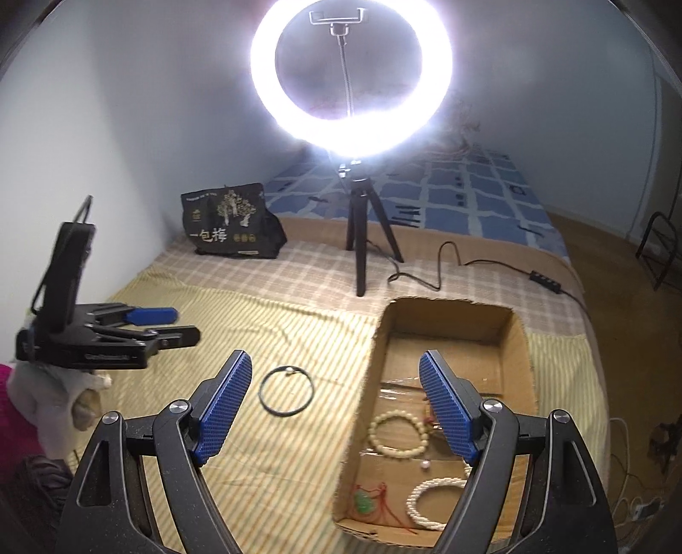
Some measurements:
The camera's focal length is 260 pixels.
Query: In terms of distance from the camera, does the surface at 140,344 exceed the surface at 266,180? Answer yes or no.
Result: no
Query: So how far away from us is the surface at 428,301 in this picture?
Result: 29.9 centimeters
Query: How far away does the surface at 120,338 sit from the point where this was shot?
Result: 14.1 centimeters
